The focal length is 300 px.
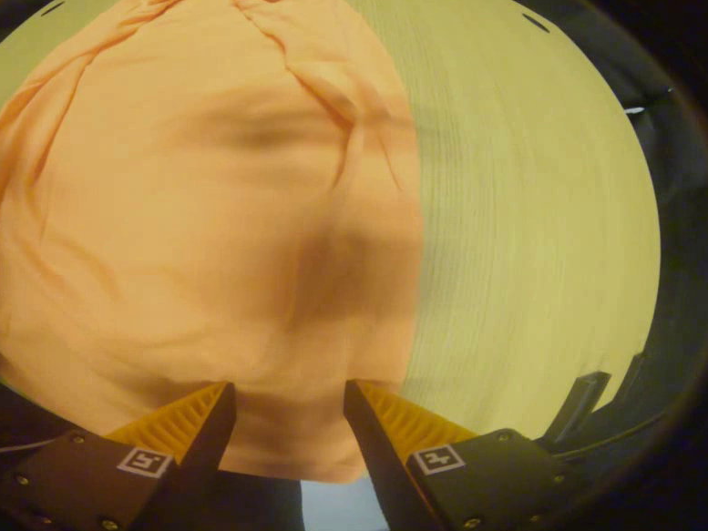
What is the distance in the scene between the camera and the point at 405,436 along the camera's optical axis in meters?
0.088

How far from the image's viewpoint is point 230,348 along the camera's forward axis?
118mm

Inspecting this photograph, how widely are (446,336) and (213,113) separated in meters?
0.176

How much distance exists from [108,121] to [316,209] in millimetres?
133

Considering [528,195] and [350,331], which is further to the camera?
[528,195]

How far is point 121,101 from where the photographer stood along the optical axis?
10.0cm

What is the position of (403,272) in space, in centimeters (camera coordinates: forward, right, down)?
(13.6, 2.3, 0.4)

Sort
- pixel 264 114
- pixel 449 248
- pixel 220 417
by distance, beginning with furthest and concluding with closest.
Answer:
pixel 449 248 → pixel 264 114 → pixel 220 417

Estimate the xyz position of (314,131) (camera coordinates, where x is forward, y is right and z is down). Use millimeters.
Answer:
(126, -16, -73)

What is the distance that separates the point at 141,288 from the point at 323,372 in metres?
0.096

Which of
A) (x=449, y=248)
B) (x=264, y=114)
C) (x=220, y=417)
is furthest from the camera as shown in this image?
(x=449, y=248)

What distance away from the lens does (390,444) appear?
0.277 feet

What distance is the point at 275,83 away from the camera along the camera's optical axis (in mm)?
122

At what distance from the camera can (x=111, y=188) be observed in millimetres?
101

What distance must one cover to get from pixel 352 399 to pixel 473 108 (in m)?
0.201

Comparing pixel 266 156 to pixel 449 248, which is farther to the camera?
pixel 449 248

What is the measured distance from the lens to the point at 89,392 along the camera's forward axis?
0.096 m

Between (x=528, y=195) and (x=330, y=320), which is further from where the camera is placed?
(x=528, y=195)

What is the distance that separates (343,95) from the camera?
0.128m

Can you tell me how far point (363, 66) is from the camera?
0.135 m

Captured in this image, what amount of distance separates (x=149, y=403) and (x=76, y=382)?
52 millimetres

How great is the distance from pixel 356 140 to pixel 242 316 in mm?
108

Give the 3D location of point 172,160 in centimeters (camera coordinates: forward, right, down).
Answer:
(11.0, -8.3, -5.8)
